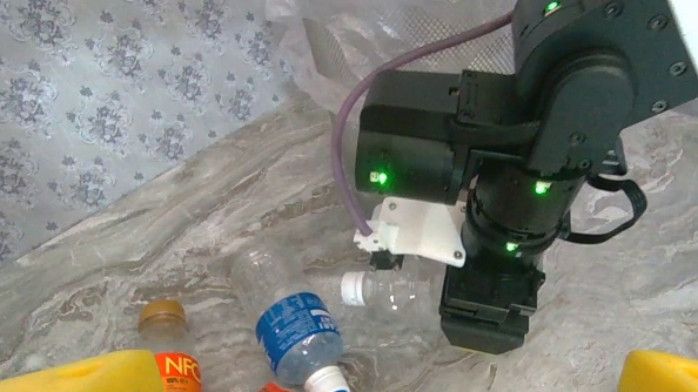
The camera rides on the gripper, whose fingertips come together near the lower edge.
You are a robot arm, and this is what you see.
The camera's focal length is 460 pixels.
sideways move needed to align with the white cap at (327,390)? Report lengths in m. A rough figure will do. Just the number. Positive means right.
-0.04
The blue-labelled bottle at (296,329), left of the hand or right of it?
left
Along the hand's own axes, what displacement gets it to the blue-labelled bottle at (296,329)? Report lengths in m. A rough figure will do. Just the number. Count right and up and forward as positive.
(-0.07, -0.18, 0.22)
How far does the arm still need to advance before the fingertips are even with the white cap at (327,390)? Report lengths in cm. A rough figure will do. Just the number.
18
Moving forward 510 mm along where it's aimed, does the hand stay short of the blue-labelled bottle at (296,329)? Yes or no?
No
